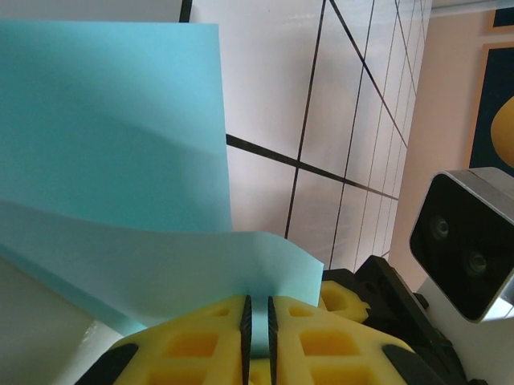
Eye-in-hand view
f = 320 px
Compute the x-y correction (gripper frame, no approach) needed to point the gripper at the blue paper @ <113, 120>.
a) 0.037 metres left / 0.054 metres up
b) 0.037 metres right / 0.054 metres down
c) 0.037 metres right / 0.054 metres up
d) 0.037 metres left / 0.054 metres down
a)
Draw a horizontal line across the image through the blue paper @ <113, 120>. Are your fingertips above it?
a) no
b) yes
a)
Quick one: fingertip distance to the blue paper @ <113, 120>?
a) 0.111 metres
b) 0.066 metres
b)
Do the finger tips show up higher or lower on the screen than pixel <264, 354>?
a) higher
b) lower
a)
